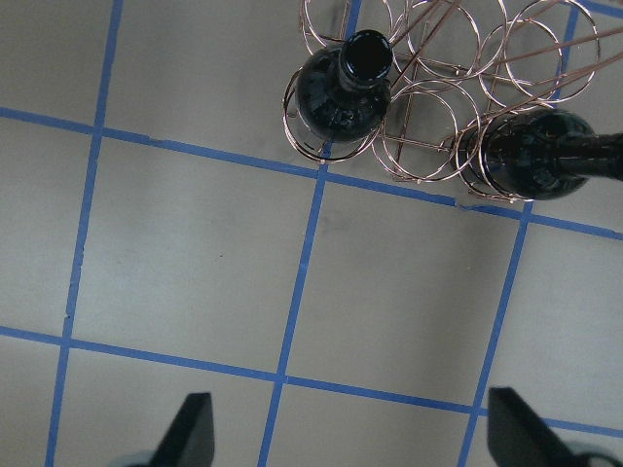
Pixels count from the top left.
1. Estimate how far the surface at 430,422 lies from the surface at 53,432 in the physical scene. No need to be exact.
It's about 0.44 m.
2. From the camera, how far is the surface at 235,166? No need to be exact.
It's about 0.49 m away.
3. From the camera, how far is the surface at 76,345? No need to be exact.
0.51 m, roughly.
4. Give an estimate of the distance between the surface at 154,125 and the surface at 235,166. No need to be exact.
0.10 m
